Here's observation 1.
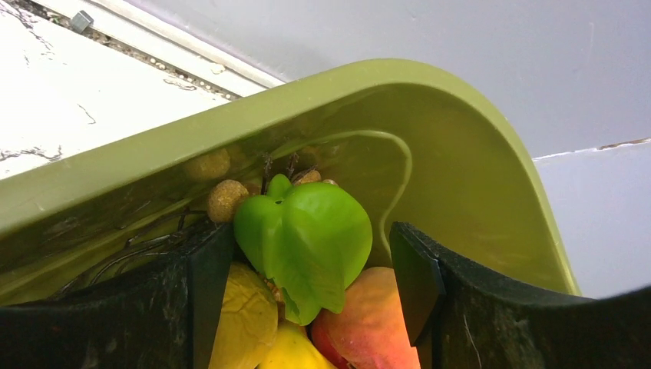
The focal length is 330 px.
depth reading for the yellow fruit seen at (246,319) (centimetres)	14.6
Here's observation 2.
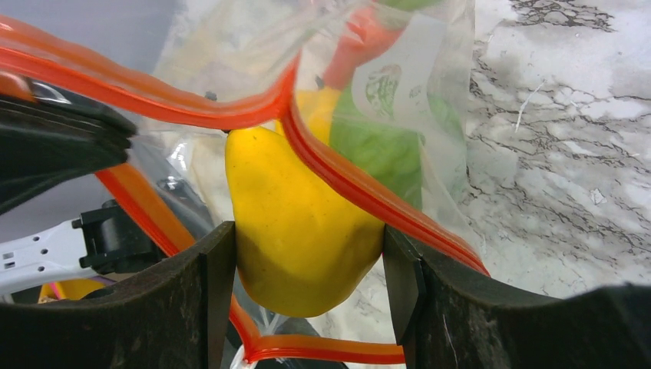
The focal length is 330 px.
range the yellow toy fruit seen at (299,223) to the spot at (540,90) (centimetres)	23.5
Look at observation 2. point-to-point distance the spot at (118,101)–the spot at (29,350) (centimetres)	6.4
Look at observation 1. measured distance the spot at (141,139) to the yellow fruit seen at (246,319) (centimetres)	10.3
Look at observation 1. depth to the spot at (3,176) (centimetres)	17.7
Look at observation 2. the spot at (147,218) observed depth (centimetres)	13.5
